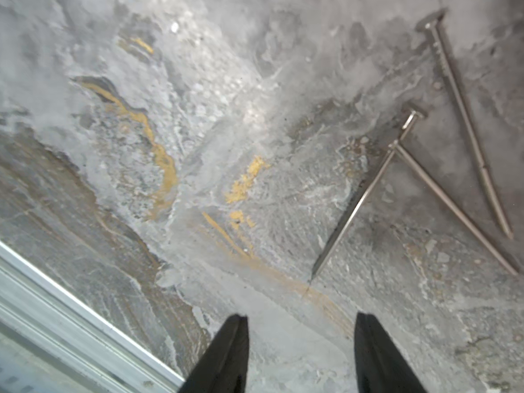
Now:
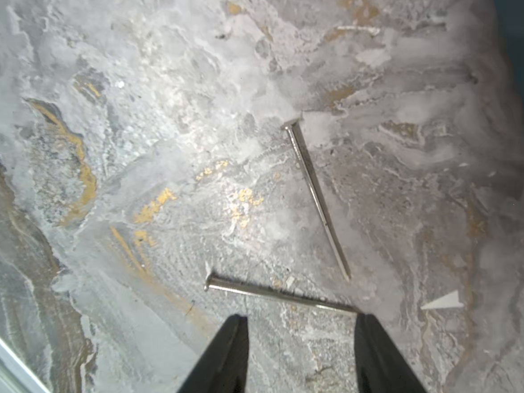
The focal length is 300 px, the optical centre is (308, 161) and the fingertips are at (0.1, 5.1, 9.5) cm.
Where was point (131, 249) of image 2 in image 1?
[229, 234]
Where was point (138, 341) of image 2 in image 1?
[254, 326]
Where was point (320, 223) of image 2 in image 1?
[473, 164]
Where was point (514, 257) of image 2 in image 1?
out of view
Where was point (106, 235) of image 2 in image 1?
[199, 222]
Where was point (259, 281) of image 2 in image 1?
[388, 250]
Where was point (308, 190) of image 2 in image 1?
[456, 119]
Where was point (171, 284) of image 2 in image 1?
[280, 266]
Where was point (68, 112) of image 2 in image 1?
[123, 83]
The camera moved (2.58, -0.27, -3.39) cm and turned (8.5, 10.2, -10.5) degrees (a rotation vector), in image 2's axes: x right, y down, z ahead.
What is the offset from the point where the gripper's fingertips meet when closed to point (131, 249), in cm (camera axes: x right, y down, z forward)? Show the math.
Same point in image 1: (229, 234)
Lens distortion: small, but non-square pixels can throw off triangulation
Estimated depth ~ 13.7 cm
Right of the camera ~ -8.1 cm
Down from the camera ~ 3.8 cm
From the fingertips = (right, down, depth) - fingertips = (-8.1, 3.8, 13.7) - (0.1, 5.1, 9.5) = (-8.2, -1.3, 4.2) cm
Would the fingertips close on that exact spot? no
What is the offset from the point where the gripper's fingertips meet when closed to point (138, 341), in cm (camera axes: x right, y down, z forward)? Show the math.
Same point in image 1: (254, 326)
Lens distortion: small
With the camera's turn undone = (254, 326) rotated by (-8.5, -10.2, 10.5) degrees = (148, 382)
Shift in y = 382 - 341 = 41 px
Pixels from centre = 382 - 161 = 221 px
Depth = (focal length * move down - pixels from centre * move ahead) / shift = (300 * (-0.27) - 221 * (-3.39)) / 41 = (-81 - (-749.19)) / 41 = 668.19 / 41 = 16.3 cm
Right of the camera ~ -9.3 cm
Down from the camera ~ 9.1 cm
From the fingertips = (right, down, depth) - fingertips = (-9.3, 9.1, 16.3) - (0.1, 5.1, 9.5) = (-9.4, 4.0, 6.8) cm
Would the fingertips close on that exact spot? no
